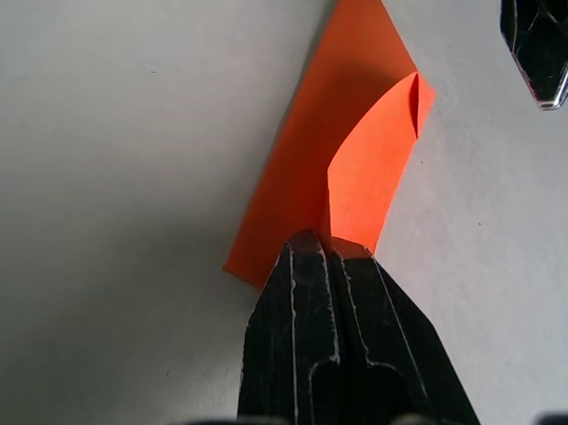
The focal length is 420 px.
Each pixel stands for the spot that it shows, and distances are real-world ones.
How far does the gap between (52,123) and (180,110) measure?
0.094 feet

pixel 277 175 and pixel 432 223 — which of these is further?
pixel 432 223

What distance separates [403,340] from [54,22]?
9.5 cm

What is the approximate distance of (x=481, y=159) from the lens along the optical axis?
0.602ft

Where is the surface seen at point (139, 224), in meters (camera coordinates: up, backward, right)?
(-0.002, -0.089, -0.031)

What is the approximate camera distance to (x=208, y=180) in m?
0.101

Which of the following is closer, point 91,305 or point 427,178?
point 91,305

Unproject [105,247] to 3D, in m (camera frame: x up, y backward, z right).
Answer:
(-0.007, -0.084, -0.036)

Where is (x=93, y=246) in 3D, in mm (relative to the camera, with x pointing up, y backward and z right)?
(-7, -83, -38)

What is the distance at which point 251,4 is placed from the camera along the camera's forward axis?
125mm

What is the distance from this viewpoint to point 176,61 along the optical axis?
0.342 feet

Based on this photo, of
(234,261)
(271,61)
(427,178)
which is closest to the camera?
(234,261)

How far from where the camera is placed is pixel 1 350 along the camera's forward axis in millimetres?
71

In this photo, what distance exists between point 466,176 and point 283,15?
9.9cm

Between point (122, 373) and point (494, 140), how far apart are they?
18.9 centimetres

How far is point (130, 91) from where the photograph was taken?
0.312 ft

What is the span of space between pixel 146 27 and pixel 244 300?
72mm

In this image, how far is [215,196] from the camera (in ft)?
0.331

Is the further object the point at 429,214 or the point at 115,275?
the point at 429,214

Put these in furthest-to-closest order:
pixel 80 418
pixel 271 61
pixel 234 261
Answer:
pixel 271 61, pixel 234 261, pixel 80 418

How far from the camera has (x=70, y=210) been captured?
0.269 ft

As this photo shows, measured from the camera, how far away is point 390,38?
160mm

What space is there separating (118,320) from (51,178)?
0.101 ft
